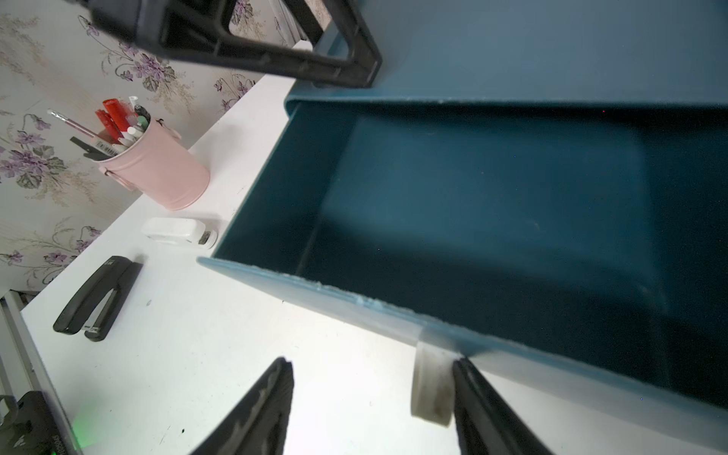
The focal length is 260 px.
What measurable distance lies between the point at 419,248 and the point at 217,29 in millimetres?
127

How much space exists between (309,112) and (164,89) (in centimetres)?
53.1

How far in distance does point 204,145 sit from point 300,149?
462 mm

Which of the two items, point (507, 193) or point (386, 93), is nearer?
point (386, 93)

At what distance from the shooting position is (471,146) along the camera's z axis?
158mm

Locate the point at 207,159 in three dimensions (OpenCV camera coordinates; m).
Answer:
(-0.295, -0.116, 0.477)

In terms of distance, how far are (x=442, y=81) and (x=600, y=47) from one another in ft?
0.21

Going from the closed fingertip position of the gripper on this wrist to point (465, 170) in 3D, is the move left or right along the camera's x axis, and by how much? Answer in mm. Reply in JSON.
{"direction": "right", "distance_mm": 59}

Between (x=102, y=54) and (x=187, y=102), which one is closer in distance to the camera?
(x=102, y=54)

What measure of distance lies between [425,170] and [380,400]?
21.0 centimetres

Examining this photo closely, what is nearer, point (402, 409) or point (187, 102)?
point (402, 409)

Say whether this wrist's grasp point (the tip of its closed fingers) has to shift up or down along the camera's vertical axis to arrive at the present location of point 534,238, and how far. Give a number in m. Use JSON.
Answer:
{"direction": "up", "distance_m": 0.044}

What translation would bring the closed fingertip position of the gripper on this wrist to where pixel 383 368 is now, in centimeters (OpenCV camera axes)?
(1.8, 8.4, 16.4)

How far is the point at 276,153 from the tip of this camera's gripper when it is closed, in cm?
10.7

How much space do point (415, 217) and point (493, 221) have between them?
1.68 inches

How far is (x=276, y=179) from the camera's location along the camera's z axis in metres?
0.14

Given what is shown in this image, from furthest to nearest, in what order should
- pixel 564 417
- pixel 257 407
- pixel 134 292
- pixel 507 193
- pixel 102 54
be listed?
pixel 102 54 > pixel 134 292 > pixel 564 417 > pixel 507 193 > pixel 257 407

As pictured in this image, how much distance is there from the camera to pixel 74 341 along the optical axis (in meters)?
0.35

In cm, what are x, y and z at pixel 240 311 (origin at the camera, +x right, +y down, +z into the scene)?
(-15.7, 10.0, 32.2)

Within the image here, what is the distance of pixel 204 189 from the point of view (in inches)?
17.17

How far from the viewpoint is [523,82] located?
10.5cm

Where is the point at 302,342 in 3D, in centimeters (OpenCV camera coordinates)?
(-7.1, 12.3, 28.9)

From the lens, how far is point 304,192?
0.16 metres

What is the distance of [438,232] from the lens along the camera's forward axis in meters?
0.15

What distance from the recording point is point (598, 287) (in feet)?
0.41

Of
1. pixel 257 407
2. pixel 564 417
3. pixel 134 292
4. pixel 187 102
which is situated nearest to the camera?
pixel 257 407

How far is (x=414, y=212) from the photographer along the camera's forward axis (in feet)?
0.52
